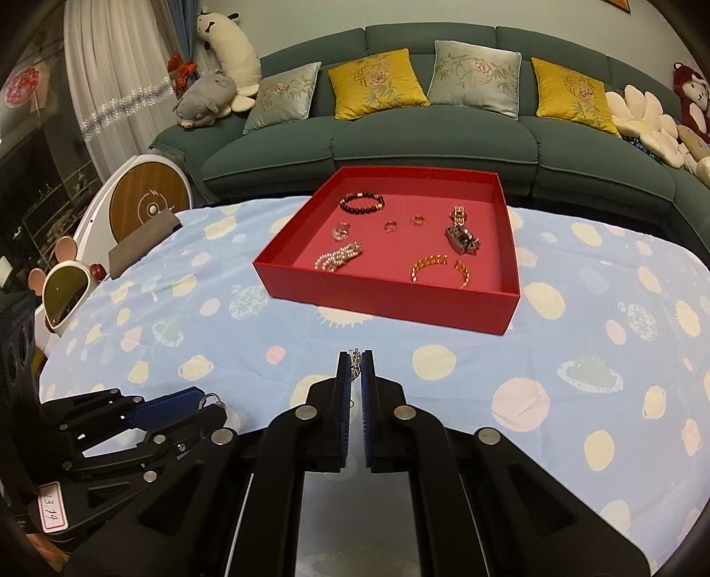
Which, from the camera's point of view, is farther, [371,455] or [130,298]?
[130,298]

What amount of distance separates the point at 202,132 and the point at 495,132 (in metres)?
1.32

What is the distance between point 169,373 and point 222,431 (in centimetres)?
23.8

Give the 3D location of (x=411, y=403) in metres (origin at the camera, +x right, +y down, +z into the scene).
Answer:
(0.041, 0.085, 0.185)

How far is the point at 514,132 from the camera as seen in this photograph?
2.241 feet

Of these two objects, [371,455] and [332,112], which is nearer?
[371,455]

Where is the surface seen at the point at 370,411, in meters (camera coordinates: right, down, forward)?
(0.005, 0.040, 0.082)

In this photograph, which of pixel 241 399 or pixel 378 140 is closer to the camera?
pixel 241 399

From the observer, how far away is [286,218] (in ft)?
1.37

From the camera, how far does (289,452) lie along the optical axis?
0.06m

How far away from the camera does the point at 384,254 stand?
1.019 ft

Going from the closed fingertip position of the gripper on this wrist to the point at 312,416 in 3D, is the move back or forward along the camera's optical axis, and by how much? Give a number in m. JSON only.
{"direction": "back", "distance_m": 0.053}

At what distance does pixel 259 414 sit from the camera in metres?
0.20

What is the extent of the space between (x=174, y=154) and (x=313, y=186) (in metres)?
0.79

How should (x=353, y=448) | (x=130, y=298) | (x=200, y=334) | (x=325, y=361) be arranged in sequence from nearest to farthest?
(x=353, y=448) → (x=325, y=361) → (x=200, y=334) → (x=130, y=298)

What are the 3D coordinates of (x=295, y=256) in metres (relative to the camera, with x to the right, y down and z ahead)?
(-0.072, -0.038, 0.324)

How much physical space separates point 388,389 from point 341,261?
22.0 centimetres

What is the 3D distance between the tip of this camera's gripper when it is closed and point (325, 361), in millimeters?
102

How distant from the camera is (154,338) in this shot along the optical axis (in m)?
0.28

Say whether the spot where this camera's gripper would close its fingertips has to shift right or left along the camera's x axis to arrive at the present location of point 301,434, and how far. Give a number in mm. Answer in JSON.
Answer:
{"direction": "left", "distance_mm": 17}

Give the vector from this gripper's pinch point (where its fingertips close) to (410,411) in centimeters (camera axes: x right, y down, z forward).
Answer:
(1.6, 0.2, -5.0)

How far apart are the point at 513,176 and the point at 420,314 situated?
79.1 cm

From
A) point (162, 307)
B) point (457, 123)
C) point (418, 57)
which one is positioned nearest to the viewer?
point (162, 307)

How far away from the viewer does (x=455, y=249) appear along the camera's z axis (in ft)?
0.97

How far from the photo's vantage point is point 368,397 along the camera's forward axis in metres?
0.09

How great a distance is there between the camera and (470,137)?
716mm

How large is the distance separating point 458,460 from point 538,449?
0.14m
